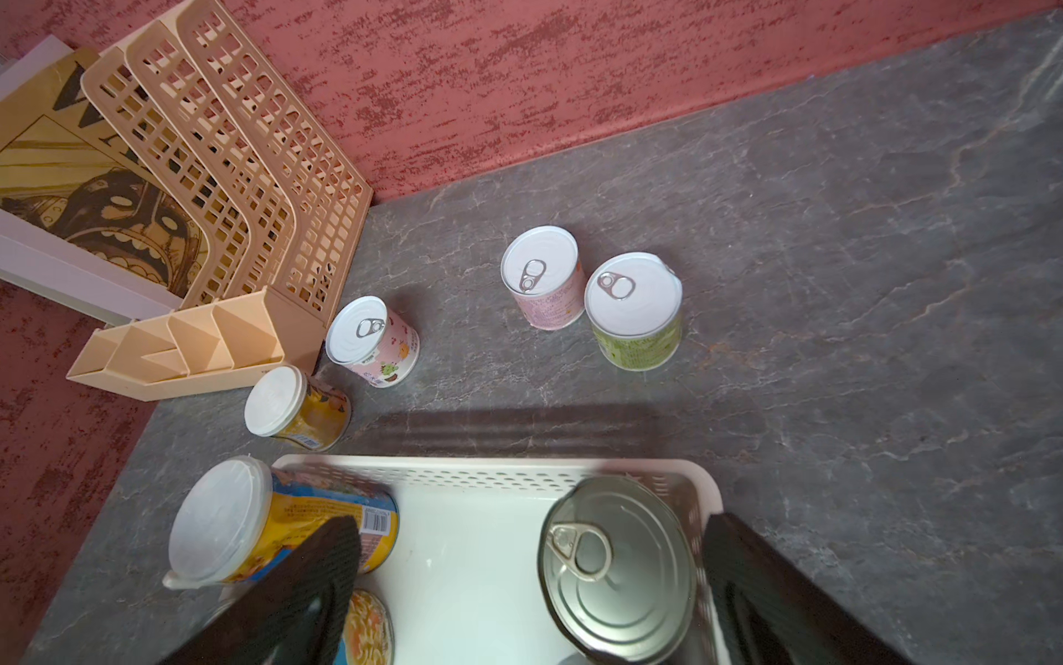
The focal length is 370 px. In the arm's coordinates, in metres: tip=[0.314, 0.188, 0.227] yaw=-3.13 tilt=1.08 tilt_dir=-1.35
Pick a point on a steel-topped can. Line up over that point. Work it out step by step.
Steel-topped can: at (633, 296)
Going straight down, the gripper lands at: (606, 561)
Offset right in the image ≈ 0.032 m
Offset up in the image ≈ 0.172 m
Image right, in the arm's axes = (cos(yaw), sin(yaw)) = (cos(-3.13), sin(-3.13)) = (-1.000, -0.012)
Image up, in the arm's axes = (-sin(yaw), cos(yaw)) = (0.012, -1.000)
Move = offset right × image right + offset up × image up = 0.032 × (-1.000, -0.012) + 0.172 × (0.012, -1.000) = (-0.030, -0.172) m
Goal = tip + move = (0.314, 0.188) + (-0.030, -0.172) = (0.284, 0.016) m
Distance to move = √((-0.030)² + (-0.172)²) = 0.175 m
Already lined up (within 0.02 m)? 0.175 ≥ 0.02, so no
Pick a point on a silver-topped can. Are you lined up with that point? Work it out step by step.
Silver-topped can: at (544, 278)
Going straight down, the gripper lands at: (606, 561)
Offset right in the image ≈ -0.042 m
Offset up in the image ≈ 0.208 m
Image right, in the arm's axes = (cos(yaw), sin(yaw)) = (cos(-3.13), sin(-3.13)) = (-1.000, -0.012)
Image up, in the arm's axes = (-sin(yaw), cos(yaw)) = (0.012, -1.000)
Move = offset right × image right + offset up × image up = -0.042 × (-1.000, -0.012) + 0.208 × (0.012, -1.000) = (0.044, -0.207) m
Goal = tip + move = (0.314, 0.188) + (0.044, -0.207) = (0.358, -0.019) m
Distance to move = √(0.044² + (-0.207)²) = 0.212 m
Lined up (within 0.02 m)? 0.212 ≥ 0.02, so no
